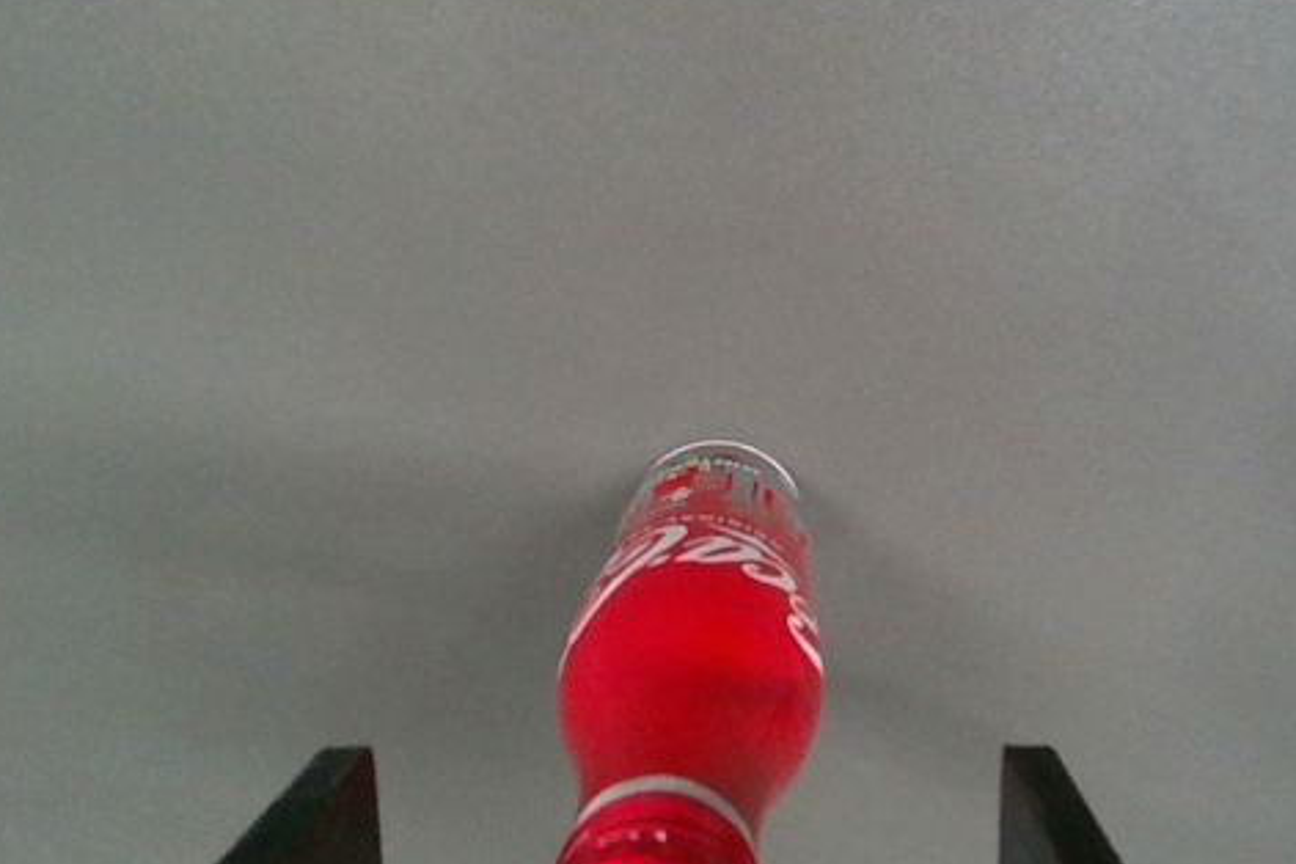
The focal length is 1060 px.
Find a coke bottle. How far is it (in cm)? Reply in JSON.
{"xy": [692, 670], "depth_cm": 18.4}
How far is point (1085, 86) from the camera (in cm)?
28.9
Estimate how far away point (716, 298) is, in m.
0.30
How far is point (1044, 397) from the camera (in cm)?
30.4
